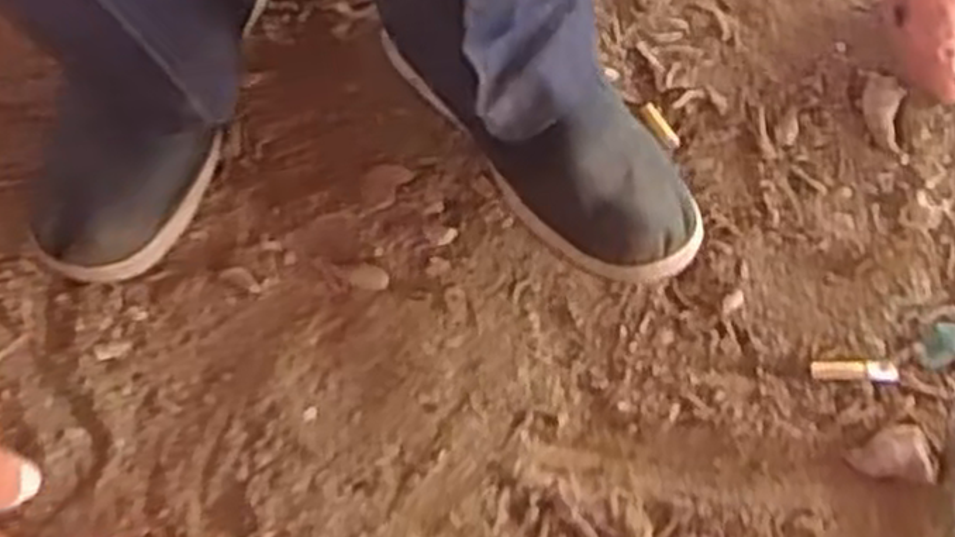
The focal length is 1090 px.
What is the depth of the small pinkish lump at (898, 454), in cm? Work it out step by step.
Edge pixels: (846, 455), (939, 466)
Real size ≈ 5.3 cm
Size in the image = √((939 − 846)² + (466 − 455)²) = 94 px
Distance from the camera = focal length × real size ÷ size in the image = 1090 × 5.3 ÷ 94 = 61.5 cm
